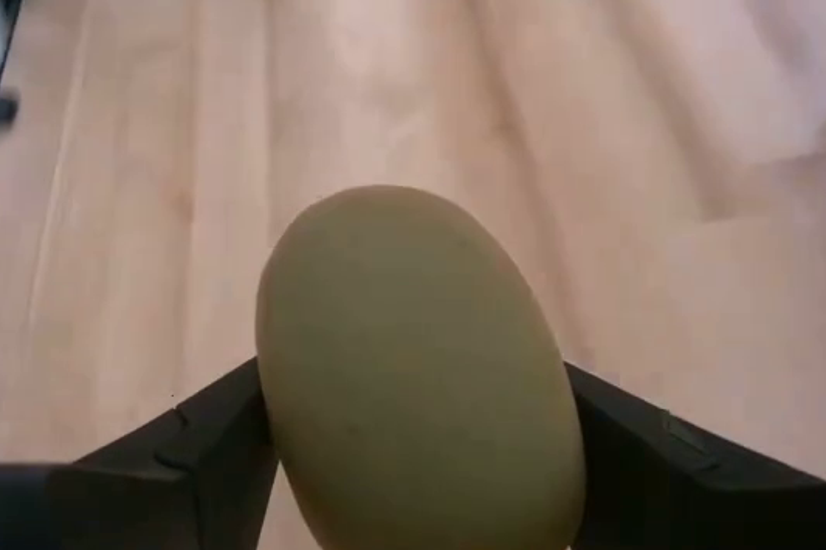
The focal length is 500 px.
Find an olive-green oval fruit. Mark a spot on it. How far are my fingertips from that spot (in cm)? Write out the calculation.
Where the fingertips would meet: at (416, 368), depth ~ 10.9 cm
Olive-green oval fruit: at (419, 389), depth ~ 6.8 cm
Forward = object depth - fingertip depth = 6.8 - 10.9 = -4.1 cm
Right of the fingertips ~ -0.4 cm
Down from the fingertips ~ -0.4 cm
Total distance = sqrt(forward**2 + right**2 + down**2) = sqrt((-4.1)**2 + (-0.4)**2 + (-0.4)**2) = 4.1 cm
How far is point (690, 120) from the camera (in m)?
0.254
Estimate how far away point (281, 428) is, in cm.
7.7
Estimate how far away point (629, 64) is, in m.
0.273
